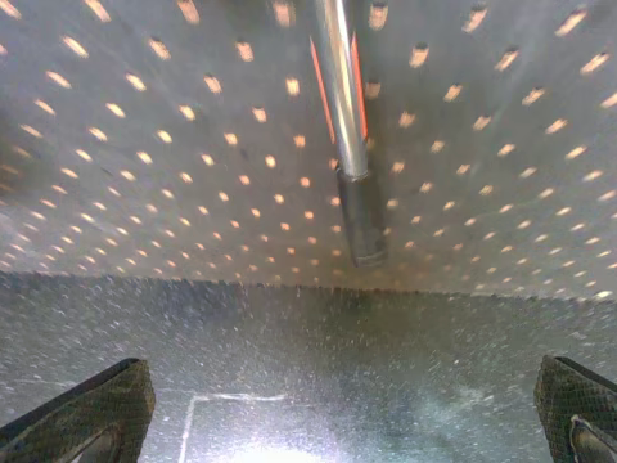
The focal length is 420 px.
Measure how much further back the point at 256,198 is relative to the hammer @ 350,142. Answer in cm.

5.0 centimeters.

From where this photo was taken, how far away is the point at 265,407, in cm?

26.1 centimeters.

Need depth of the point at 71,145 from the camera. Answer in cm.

17.8 centimeters.

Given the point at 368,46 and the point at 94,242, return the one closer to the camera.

The point at 368,46.

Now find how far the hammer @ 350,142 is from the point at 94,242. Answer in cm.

18.0 centimeters.

